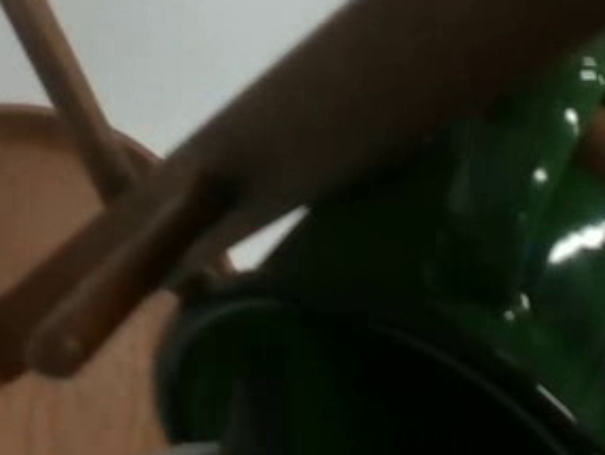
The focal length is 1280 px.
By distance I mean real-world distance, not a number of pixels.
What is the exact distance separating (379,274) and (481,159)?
2.3cm

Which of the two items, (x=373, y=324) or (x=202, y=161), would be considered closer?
(x=373, y=324)

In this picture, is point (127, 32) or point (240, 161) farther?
point (127, 32)

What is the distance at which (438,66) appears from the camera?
0.172 m

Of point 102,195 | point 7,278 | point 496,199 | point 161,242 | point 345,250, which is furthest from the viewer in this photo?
point 7,278

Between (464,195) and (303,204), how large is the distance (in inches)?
1.93

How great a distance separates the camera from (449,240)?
0.178 metres

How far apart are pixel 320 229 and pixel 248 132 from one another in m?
0.023

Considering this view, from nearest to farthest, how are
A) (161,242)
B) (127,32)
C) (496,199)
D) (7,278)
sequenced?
(496,199) → (161,242) → (7,278) → (127,32)

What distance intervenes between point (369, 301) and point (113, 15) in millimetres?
304

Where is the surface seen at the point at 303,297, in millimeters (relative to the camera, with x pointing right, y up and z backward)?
(0, -10, -186)

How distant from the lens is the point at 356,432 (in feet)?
0.663

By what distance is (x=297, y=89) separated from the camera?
7.85 inches

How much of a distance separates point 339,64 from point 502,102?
0.026m

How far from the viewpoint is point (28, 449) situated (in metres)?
0.403

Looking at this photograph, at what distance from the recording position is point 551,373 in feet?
0.581

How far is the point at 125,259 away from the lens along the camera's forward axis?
207 mm

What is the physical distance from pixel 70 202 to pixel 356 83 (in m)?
0.254

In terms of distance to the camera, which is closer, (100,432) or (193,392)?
(193,392)

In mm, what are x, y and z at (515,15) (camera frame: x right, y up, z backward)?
(26, 26, -156)

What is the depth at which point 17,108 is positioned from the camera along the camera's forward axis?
41.1 cm

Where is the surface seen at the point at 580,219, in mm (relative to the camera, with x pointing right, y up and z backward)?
(44, 1, -199)

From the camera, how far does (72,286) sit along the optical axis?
31.3cm
